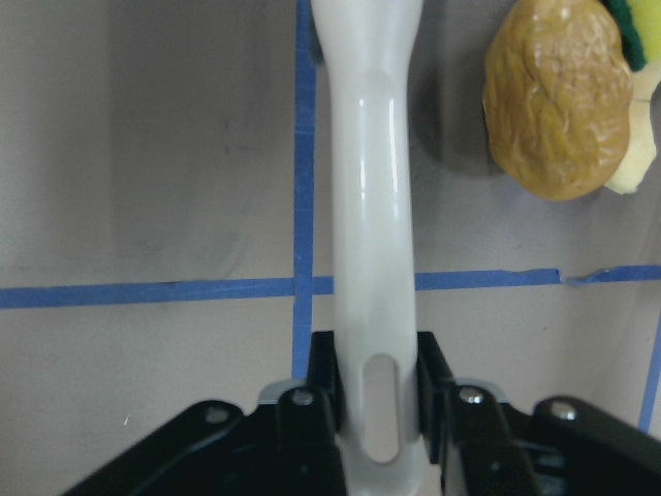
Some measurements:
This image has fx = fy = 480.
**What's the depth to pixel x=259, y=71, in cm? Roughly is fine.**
Pixel x=259, y=71 sits about 22 centimetres away.

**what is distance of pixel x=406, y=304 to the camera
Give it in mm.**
Maybe 140 millimetres.

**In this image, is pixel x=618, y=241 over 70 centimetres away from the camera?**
No

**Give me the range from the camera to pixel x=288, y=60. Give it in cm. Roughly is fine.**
Looks like 22 centimetres.

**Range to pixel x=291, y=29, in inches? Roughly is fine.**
9 inches, roughly.

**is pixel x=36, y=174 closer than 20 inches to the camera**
Yes

